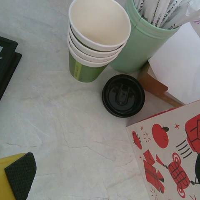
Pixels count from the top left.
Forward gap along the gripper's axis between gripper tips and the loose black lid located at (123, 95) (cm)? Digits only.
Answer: 25.6
